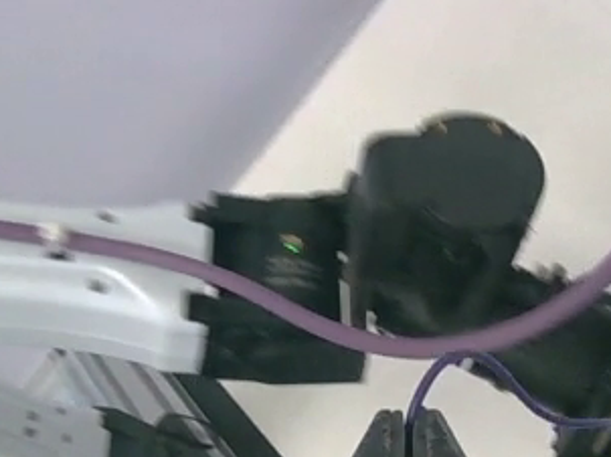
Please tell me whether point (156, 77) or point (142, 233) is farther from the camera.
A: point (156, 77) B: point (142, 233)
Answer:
A
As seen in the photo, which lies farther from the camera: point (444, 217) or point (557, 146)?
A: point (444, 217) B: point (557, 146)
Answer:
B
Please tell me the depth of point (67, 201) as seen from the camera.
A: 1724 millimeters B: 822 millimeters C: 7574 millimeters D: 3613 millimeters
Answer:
B
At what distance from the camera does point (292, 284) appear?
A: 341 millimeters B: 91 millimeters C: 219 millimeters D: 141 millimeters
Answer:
A
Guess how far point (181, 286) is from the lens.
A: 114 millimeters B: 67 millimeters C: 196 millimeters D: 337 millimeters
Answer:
D
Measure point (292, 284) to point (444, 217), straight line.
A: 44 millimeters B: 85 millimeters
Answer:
B
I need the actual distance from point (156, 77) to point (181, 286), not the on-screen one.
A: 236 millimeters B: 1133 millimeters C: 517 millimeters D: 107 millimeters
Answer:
C
